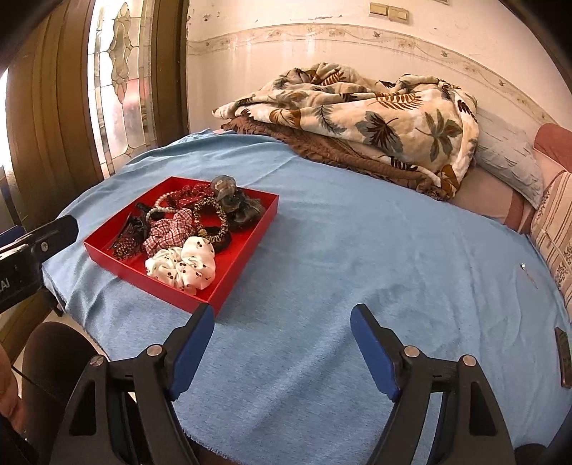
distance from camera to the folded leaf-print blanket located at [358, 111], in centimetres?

51.4 cm

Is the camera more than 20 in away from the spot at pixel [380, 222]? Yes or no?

No

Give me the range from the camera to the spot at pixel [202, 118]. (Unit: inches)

43.5 in

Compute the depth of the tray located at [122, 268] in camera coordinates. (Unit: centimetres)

21.7 cm

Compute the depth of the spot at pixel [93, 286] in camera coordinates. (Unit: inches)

8.7 in

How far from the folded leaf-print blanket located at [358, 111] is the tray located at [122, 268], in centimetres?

65.6 cm

